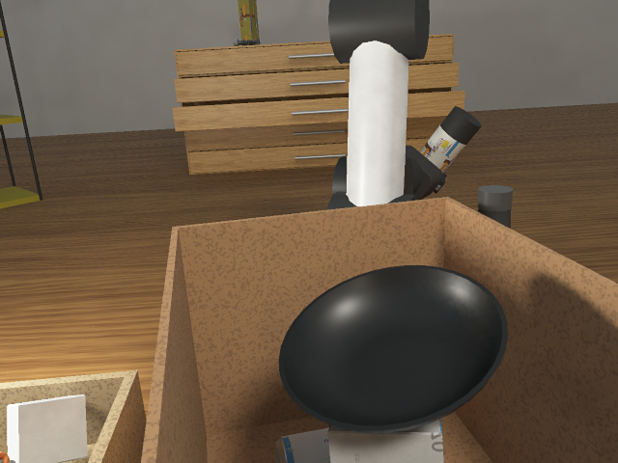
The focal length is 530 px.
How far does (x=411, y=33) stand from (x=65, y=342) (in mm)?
602

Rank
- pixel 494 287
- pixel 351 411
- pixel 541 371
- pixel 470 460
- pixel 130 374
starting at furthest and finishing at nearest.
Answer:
pixel 130 374
pixel 470 460
pixel 494 287
pixel 541 371
pixel 351 411

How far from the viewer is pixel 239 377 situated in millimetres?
519

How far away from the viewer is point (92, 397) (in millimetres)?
512

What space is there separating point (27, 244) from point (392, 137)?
91.2 centimetres

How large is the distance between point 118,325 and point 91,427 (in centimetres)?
26.8

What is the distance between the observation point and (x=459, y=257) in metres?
0.493

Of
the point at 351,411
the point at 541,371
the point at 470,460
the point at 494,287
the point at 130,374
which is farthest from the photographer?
the point at 130,374

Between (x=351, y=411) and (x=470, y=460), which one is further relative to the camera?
(x=470, y=460)

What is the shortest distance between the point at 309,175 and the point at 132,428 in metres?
1.291

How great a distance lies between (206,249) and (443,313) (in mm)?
219

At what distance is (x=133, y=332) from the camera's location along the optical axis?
2.471 ft

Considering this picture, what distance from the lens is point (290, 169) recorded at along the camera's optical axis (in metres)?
1.824

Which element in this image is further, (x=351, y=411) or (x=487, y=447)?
(x=487, y=447)

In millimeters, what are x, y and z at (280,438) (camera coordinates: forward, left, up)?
(427, 23, -166)

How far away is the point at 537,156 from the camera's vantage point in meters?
1.797

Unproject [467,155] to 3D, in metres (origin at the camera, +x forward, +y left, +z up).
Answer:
(1.881, -0.561, 0.268)

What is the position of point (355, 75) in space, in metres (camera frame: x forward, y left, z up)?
(0.631, -0.055, 0.185)

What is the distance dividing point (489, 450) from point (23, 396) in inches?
17.11

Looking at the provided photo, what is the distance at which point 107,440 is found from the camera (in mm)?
422

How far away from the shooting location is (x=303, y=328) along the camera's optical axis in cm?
36.6

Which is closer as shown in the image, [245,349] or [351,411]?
[351,411]

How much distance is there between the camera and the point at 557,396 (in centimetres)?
36.9
